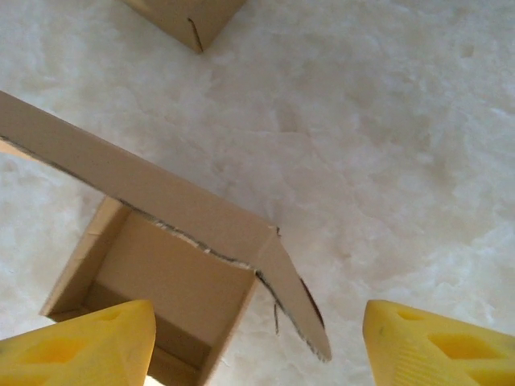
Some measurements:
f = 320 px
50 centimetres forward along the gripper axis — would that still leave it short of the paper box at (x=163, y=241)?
No.
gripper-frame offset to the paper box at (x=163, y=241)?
0.094 metres left, then 0.107 metres down, then 0.199 metres forward.
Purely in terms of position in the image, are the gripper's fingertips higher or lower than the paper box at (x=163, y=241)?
Lower.
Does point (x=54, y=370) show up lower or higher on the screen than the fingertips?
Lower.
